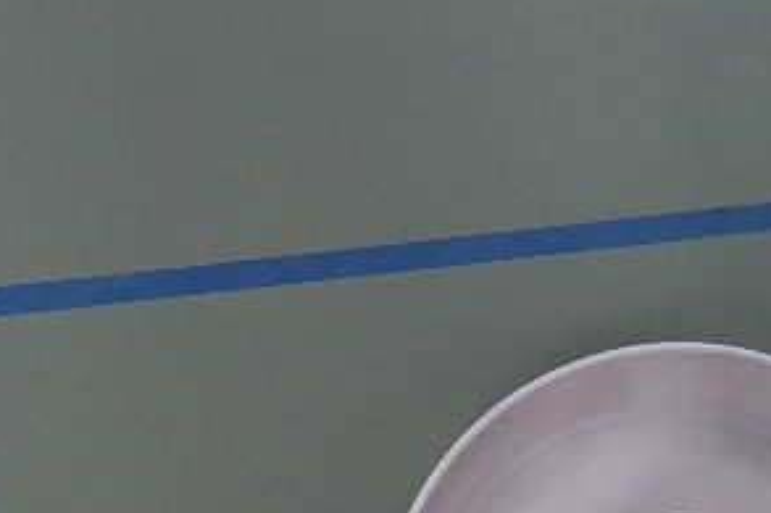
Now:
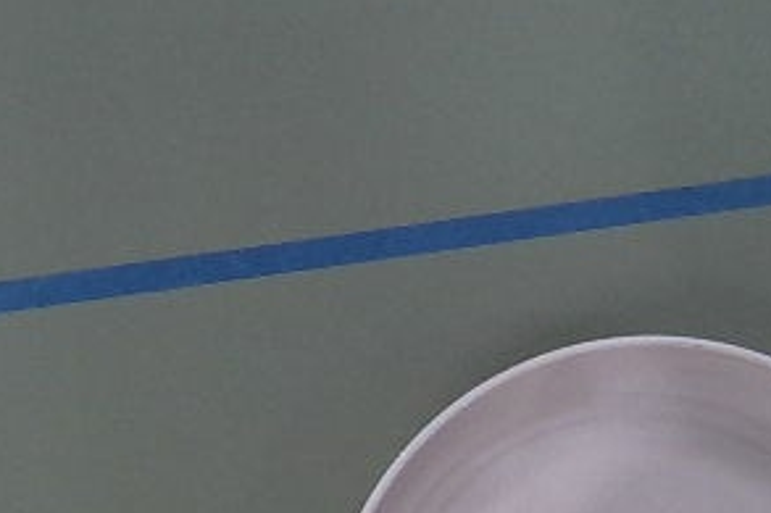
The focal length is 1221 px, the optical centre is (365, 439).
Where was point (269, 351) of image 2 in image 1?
[331, 349]
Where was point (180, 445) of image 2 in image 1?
[246, 435]
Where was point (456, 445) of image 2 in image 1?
[505, 440]
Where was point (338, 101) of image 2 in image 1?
[399, 121]
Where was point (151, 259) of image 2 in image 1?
[223, 261]
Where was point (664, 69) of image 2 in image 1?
[702, 99]
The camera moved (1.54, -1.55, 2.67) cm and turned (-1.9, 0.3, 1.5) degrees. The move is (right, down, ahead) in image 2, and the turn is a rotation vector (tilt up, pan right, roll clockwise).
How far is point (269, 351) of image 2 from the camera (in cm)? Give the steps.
Match in image 1: (331, 349)
Lens distortion: small
With the camera's turn undone = (331, 349) rotated by (1.9, -0.3, -1.5) degrees = (322, 309)
Disparity in x = 322 - 269 = 53 px
Pixels from centre = 322 - 365 = -43 px
Depth = (focal length * move right - pixels from centre * move ahead) / disparity = (1221 * 1.54 - (-43) * 2.67) / 53 = (1880.34 - (-114.81)) / 53 = 1995.15 / 53 = 37.6 cm
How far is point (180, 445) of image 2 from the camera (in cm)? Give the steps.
Match in image 1: (246, 435)
Lens distortion: small
With the camera's turn undone = (246, 435) rotated by (1.9, -0.3, -1.5) degrees = (239, 398)
Disparity in x = 239 - 180 = 59 px
Pixels from centre = 239 - 365 = -126 px
Depth = (focal length * move right - pixels from centre * move ahead) / disparity = (1221 * 1.54 - (-126) * 2.67) / 59 = (1880.34 - (-336.42)) / 59 = 2216.76 / 59 = 37.6 cm
